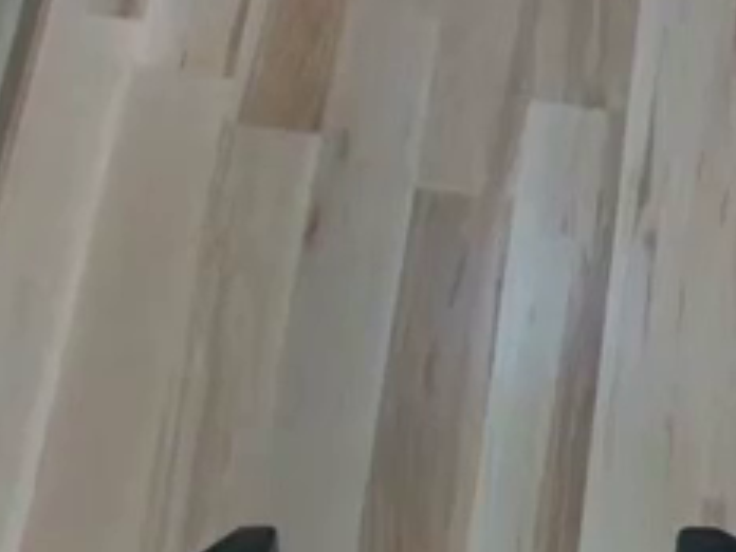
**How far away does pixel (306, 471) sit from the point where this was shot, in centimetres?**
Roughly 41.8 cm.

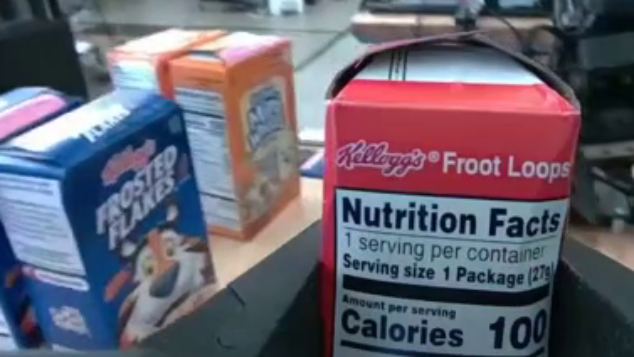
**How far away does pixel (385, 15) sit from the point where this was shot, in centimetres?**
Roughly 170.9 cm.

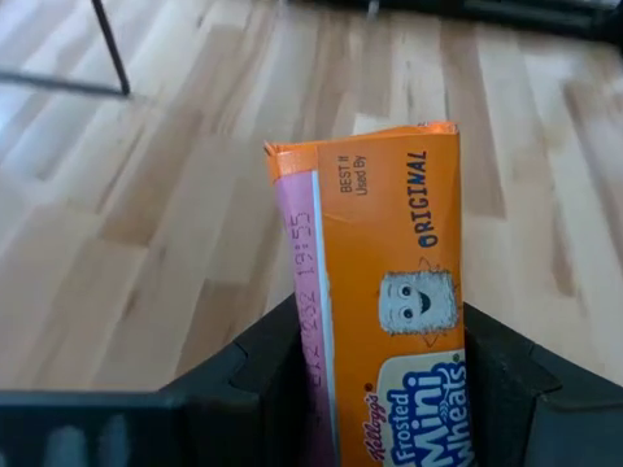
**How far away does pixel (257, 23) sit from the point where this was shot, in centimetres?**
Roughly 47.5 cm.

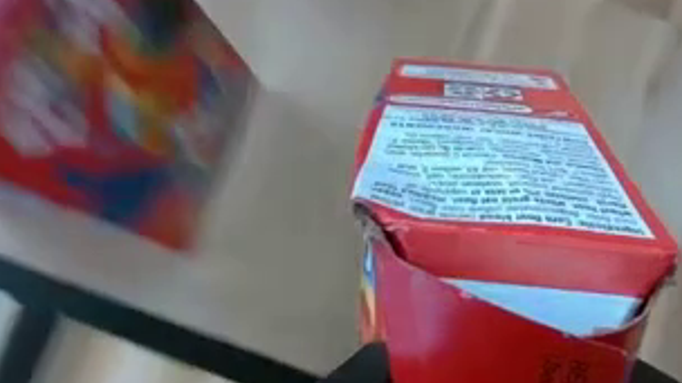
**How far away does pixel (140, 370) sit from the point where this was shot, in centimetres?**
Roughly 42.4 cm.

